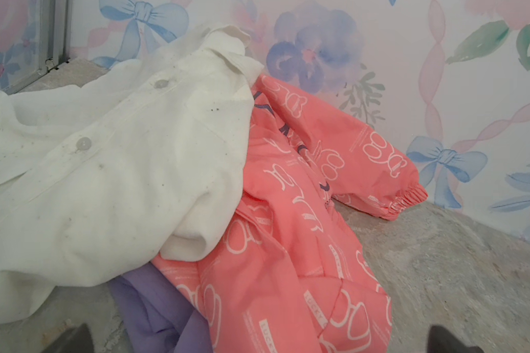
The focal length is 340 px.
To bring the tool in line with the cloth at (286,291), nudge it right.
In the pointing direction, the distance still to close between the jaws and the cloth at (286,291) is 3.9 in.
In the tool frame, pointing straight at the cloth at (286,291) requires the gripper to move down.
